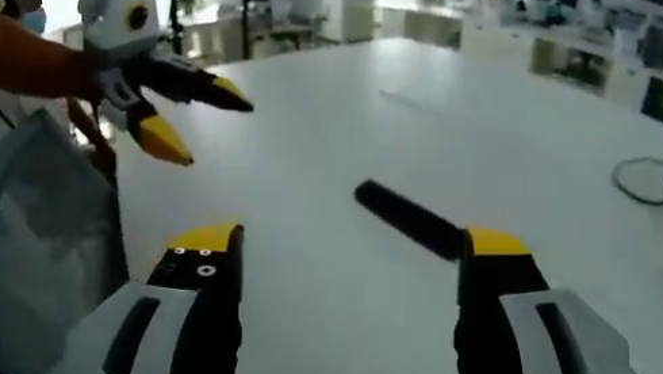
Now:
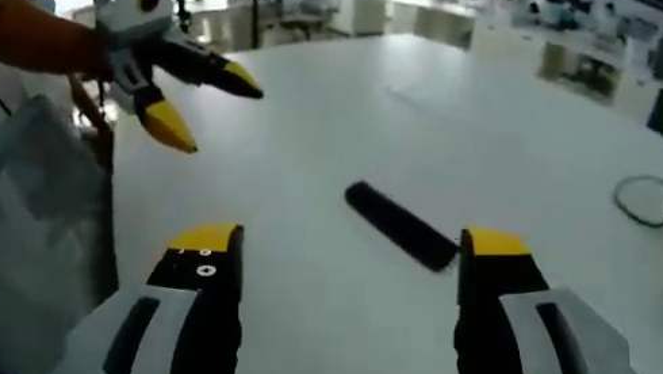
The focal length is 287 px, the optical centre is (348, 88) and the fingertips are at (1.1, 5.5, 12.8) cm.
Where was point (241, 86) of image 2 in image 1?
[231, 100]
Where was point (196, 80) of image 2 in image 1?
[185, 97]
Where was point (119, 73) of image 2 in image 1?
[111, 91]
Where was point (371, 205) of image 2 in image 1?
[380, 201]
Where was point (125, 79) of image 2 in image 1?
[116, 96]
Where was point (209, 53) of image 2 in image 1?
[197, 69]
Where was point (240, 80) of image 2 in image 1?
[229, 94]
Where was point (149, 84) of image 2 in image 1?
[141, 100]
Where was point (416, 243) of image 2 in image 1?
[427, 233]
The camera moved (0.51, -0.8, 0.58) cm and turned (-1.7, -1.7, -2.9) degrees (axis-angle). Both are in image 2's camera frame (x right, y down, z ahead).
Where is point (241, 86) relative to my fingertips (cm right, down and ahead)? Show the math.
Match in image 1: (231, 100)
Lens distortion: small
Corrected for the turn = (231, 100) rotated by (1.7, 1.7, 2.9) degrees = (241, 86)
Disparity in x = 241 - 241 = 0 px, too small to triangulate
Depth ≈ 25.9 cm
Right of the camera ≈ -10.2 cm
Down from the camera ≈ -0.3 cm
From the fingertips = (right, down, depth) - fingertips = (-10.2, -0.3, 25.9) - (1.1, 5.5, 12.8) = (-11.3, -5.8, 13.1) cm
Would closing now pinch that exact spot? no
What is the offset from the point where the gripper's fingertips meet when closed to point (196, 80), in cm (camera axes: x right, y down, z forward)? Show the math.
Match in image 1: (185, 97)
Lens distortion: too large to triangulate
Depth ≈ 26.3 cm
Right of the camera ≈ -15.5 cm
Down from the camera ≈ -0.8 cm
From the fingertips = (right, down, depth) - fingertips = (-15.5, -0.8, 26.3) - (1.1, 5.5, 12.8) = (-16.6, -6.3, 13.5) cm
Would closing now pinch that exact spot? no
